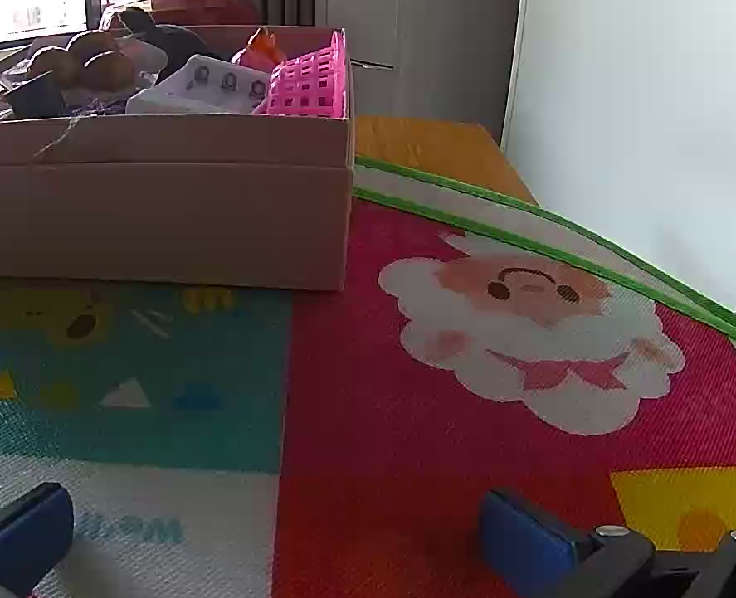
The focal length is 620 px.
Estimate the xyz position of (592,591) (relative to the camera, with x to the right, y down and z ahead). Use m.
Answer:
(0.031, 0.037, 0.071)

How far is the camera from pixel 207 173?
20.7 cm

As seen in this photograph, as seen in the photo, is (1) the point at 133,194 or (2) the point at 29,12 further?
(2) the point at 29,12

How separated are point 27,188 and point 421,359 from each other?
0.157 m

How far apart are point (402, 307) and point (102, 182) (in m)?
0.119

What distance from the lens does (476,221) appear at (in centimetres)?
29.9

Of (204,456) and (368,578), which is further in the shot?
(204,456)

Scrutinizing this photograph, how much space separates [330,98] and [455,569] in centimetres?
17.9

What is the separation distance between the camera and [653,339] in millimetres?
231

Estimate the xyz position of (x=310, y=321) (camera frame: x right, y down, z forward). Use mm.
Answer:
(-20, 8, 221)

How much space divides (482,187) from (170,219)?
0.191 m

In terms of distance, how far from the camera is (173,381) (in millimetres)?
188

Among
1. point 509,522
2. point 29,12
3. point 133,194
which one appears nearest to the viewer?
point 509,522

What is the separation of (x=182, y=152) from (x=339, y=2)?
31.43 inches

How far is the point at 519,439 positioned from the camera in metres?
0.179

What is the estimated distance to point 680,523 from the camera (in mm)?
154

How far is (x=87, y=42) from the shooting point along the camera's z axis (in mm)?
263

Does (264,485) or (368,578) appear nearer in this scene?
(368,578)

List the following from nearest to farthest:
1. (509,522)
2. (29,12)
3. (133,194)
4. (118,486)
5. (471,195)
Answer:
(509,522) → (118,486) → (133,194) → (471,195) → (29,12)

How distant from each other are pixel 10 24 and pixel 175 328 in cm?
320.1

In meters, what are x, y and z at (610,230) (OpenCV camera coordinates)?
(0.209, -0.061, 0.504)

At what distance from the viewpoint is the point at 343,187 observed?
21.3 cm

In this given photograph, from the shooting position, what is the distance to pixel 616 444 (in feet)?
0.590
